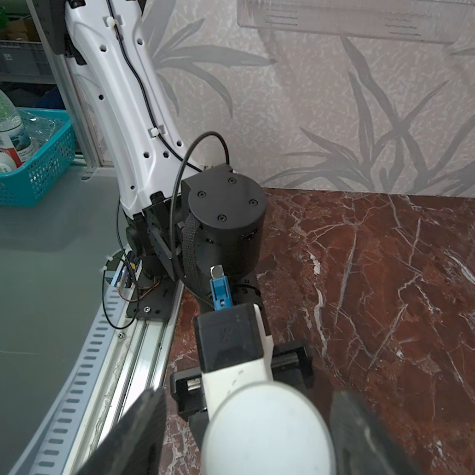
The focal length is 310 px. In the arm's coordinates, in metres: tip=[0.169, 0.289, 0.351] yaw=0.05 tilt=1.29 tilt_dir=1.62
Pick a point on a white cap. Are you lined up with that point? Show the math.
White cap: pixel (267, 438)
Where the gripper would land, going straight down: (247, 402)
Offset right in the image ≈ 0.006 m
Offset up in the image ≈ -0.009 m
Image right, in the arm's axes = (cos(yaw), sin(yaw)) = (cos(0.05), sin(0.05)) = (0.999, 0.050)
Image up, in the arm's axes = (-sin(yaw), cos(yaw)) = (-0.050, 0.999)
Move = offset right × image right + offset up × image up = 0.006 × (0.999, 0.050) + (-0.009) × (-0.050, 0.999) = (0.006, -0.009) m
Target = tip + move = (0.169, 0.289) + (0.006, -0.009) = (0.175, 0.280) m
Distance to move = √(0.006² + (-0.009)²) = 0.011 m
Lined up (within 0.02 m)? 0.011 < 0.02, so yes
